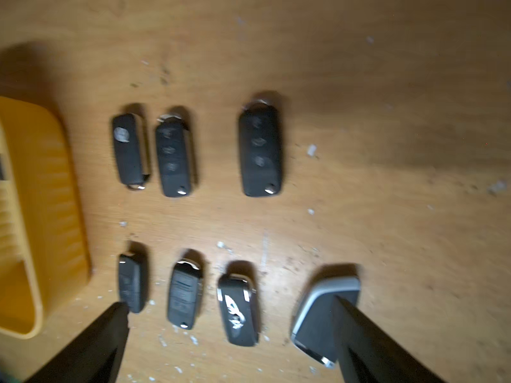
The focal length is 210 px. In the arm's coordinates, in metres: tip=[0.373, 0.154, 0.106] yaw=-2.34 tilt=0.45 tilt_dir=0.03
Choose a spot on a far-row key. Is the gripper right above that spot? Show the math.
Far-row key: at (261, 152)
Spot straight below the gripper: (262, 234)
Error right in the picture ≈ 0.000 m
Error up in the picture ≈ 0.066 m
Picture right, in the arm's axes = (cos(yaw), sin(yaw)) = (cos(-2.34), sin(-2.34)) = (-0.696, -0.718)
Picture up, in the arm's axes = (-sin(yaw), cos(yaw)) = (0.718, -0.696)
Move = error right * picture right + error up * picture up = 0.000 * (-0.696, -0.718) + 0.066 * (0.718, -0.696) = (0.047, -0.046) m
Target = tip + move = (0.373, 0.154) + (0.047, -0.046) = (0.420, 0.108) m
Distance to move = sqrt(0.047^2 + (-0.046)^2) = 0.066 m
Lined up (within 0.02 m)? 0.066 >= 0.02, so no
